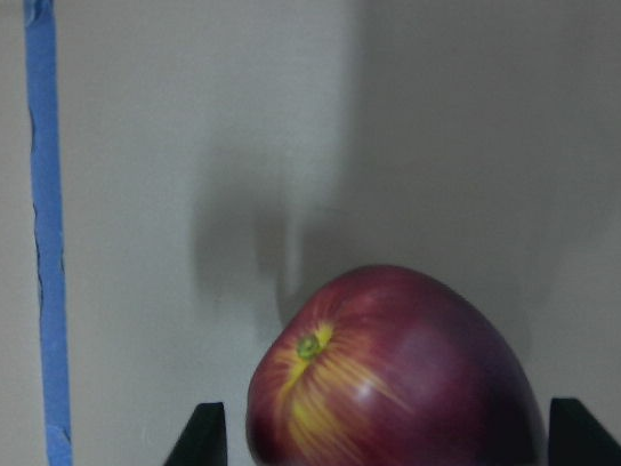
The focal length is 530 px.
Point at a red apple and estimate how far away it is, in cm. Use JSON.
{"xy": [389, 390], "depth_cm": 12.7}
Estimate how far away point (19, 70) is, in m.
0.17
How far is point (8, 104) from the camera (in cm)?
16.9
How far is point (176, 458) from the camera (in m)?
0.12
